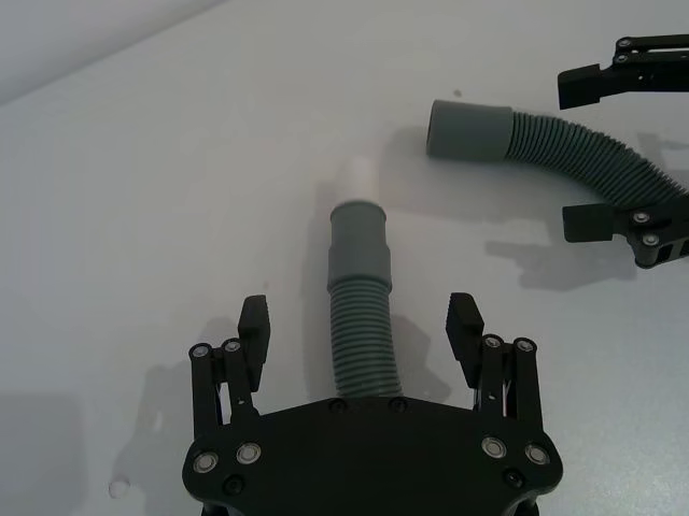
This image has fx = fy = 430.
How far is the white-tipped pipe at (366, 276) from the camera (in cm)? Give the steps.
True size ≈ 2.4 cm
Edges: (329, 280), (390, 275)
Apparent size = √((390 − 329)² + (280 − 275)²) = 61 px
Distance = focal length × true size ÷ apparent size = 430 × 2.4 ÷ 61 = 16.9 cm
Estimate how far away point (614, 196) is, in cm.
21.6
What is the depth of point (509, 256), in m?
0.21
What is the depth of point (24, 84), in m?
0.25
